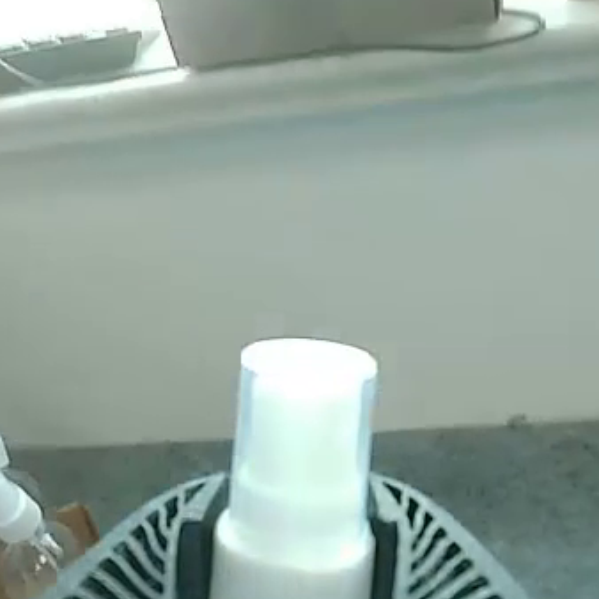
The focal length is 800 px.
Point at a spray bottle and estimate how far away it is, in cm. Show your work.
Location: (295, 544)
Edges: (215, 545), (372, 561)
Size in pixels = sqrt((372 - 215)**2 + (561 - 545)**2) = 158 px
Actual size ~ 2.3 cm
Distance from the camera = focal length * actual size / size in pixels = 800 * 2.3 / 158 = 11.6 cm
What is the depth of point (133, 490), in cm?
57.7
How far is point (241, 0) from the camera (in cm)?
41.2
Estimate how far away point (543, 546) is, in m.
0.464
